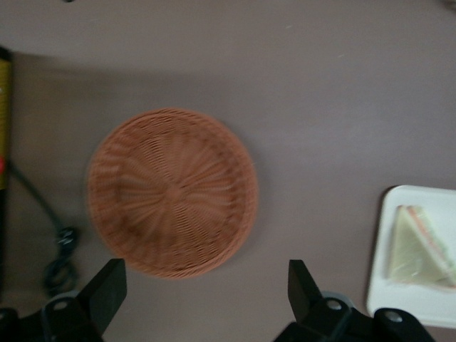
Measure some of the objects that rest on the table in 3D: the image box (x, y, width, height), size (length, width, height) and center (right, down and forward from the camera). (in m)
- round wicker basket: [88, 108, 170, 171]; [0.282, 0.281, 0.059]; [-0.095, 0.040, 0.495] m

